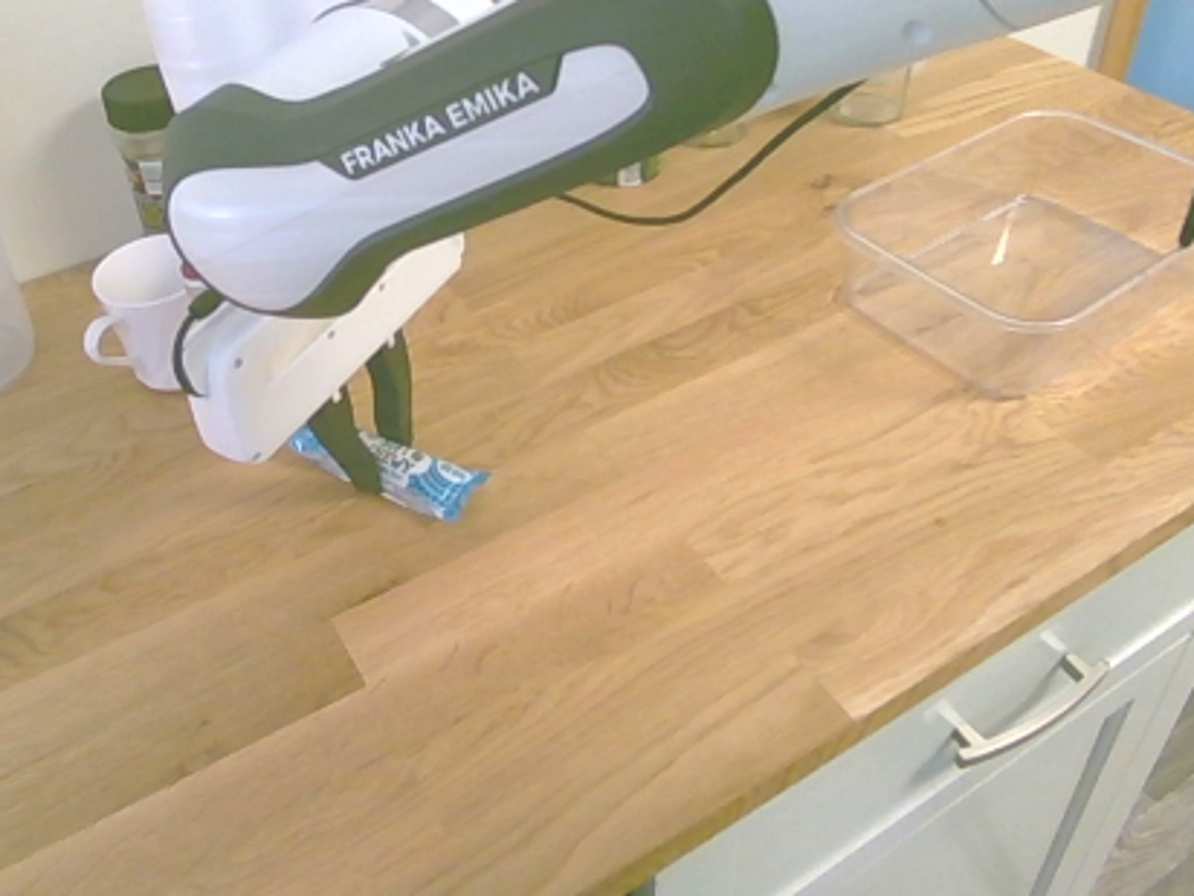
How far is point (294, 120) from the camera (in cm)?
39.3
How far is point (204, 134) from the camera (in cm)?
41.3
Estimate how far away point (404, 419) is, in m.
0.696
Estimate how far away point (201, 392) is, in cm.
56.4
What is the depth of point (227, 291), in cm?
44.2
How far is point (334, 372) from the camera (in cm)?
61.8
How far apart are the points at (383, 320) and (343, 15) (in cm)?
21.8
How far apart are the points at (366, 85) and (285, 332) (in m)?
0.229
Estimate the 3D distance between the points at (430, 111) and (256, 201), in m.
0.082
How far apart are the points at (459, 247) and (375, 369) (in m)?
0.089
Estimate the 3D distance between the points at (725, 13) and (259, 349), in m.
0.327
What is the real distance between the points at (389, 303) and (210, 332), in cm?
12.1
